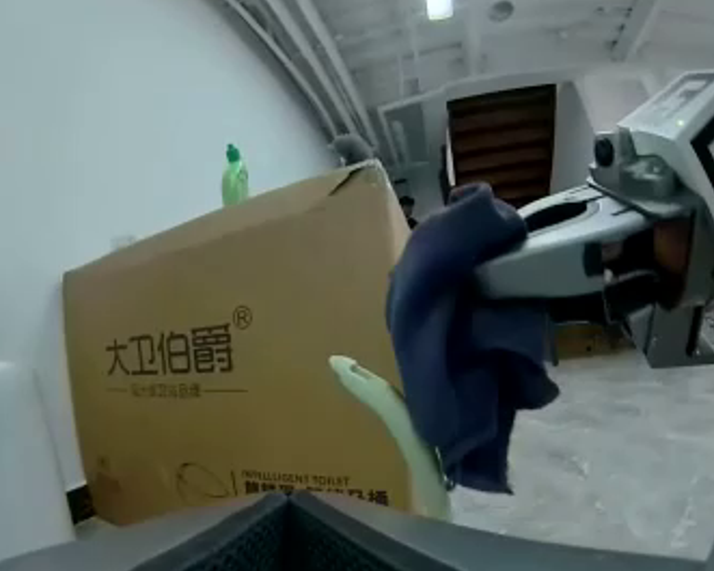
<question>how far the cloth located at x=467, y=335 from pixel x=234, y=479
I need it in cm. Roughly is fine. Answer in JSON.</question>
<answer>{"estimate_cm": 46}</answer>
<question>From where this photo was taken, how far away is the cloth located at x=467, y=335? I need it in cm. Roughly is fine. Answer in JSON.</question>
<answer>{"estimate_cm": 19}</answer>
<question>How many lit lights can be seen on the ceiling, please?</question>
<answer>There is one lit light visible on the ceiling.</answer>
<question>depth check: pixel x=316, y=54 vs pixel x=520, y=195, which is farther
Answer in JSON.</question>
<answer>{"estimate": "pixel x=520, y=195"}</answer>
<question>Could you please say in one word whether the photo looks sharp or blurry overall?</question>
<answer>Blurry</answer>
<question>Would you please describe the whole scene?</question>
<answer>A mechanical gripper on the right holds a dark blue cloth in front of a large brown cardboard box printed with Chinese characters. A green bottle and a grey object are on top of the box, and a pale green curved object is in front of it. The room has white walls, a pale floor and a white ceiling with exposed pipes.</answer>
